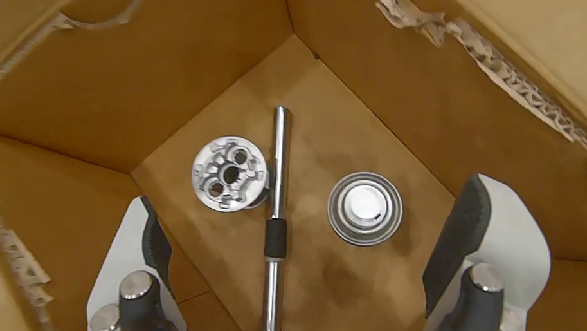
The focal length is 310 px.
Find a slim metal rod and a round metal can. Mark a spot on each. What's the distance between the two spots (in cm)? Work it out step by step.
Slim metal rod: pixel (274, 246), depth ≈ 26.2 cm
Round metal can: pixel (366, 208), depth ≈ 26.7 cm
Difference in the image plane ≈ 8.3 cm
Depth difference = 26.7 − 26.2 = 0.5 cm
Straight-line distance = √(difference in the image plane² + depth difference²) = √(8.3² + 0.5²) = 8.3 cm
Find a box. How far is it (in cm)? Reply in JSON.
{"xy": [520, 8], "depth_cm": 12.0}
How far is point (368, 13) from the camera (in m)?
0.178
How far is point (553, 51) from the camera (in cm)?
11.6
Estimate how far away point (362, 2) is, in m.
0.175
